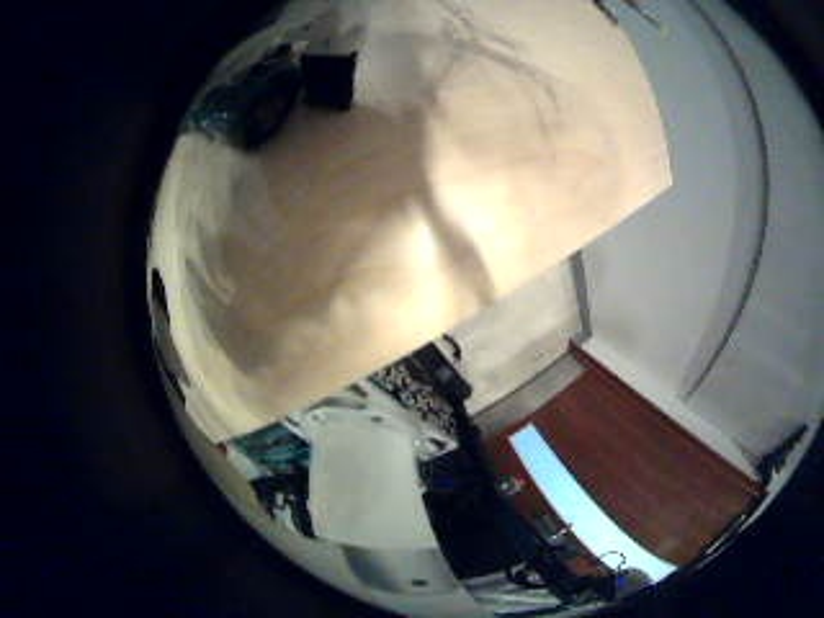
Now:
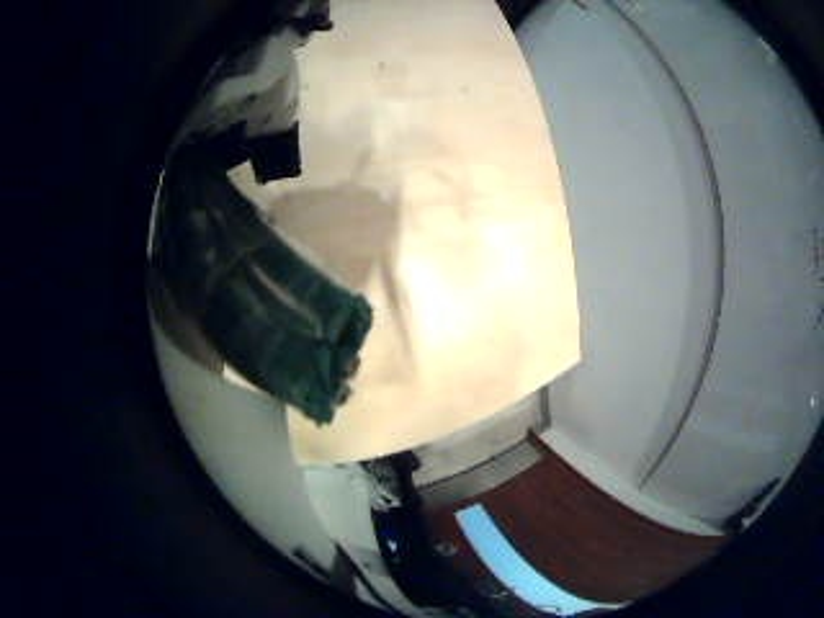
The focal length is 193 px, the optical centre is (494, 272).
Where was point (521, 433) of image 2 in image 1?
[563, 347]
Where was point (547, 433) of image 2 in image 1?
[588, 343]
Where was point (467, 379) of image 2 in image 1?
[554, 145]
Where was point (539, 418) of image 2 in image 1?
[580, 329]
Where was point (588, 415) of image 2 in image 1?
[631, 319]
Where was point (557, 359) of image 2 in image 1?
[651, 167]
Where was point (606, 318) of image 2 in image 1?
[649, 202]
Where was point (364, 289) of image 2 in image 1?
[372, 13]
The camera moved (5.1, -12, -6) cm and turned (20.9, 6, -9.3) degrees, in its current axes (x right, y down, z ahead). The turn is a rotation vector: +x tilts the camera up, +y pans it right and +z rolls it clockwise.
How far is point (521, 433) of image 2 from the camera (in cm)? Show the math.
Same point in image 1: (563, 347)
Lens distortion: too large to triangulate
Depth by eye ≈ 117.3 cm
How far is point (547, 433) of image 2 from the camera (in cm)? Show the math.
Same point in image 1: (588, 343)
Lens distortion: too large to triangulate
Depth by eye ≈ 112.6 cm
